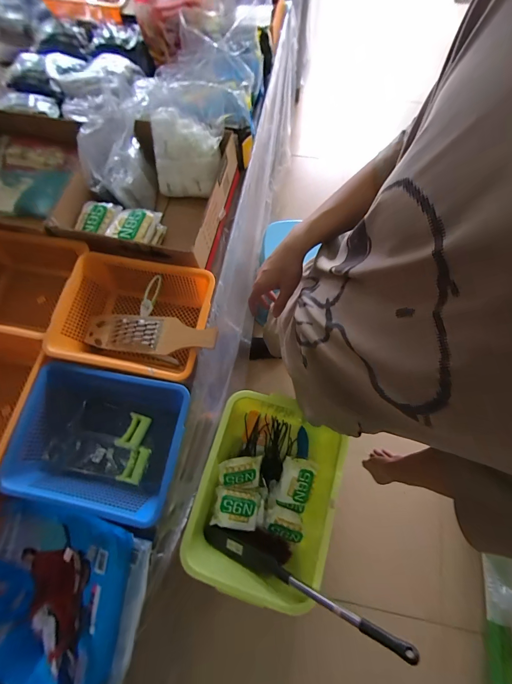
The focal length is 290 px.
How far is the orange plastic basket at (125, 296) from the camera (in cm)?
77.7
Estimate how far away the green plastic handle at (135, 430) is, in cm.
72.5
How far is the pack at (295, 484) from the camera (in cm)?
98.1
